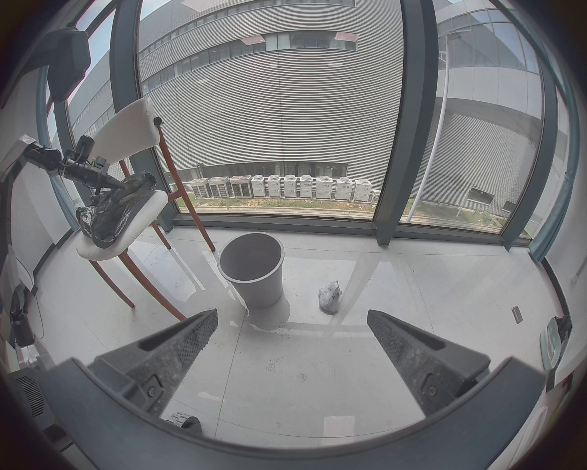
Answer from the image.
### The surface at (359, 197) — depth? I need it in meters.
0.763

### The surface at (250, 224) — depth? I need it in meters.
0.907

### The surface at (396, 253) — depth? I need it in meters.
0.753

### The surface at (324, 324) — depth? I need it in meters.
0.529

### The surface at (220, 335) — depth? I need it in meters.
0.500

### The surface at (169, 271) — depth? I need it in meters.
0.702

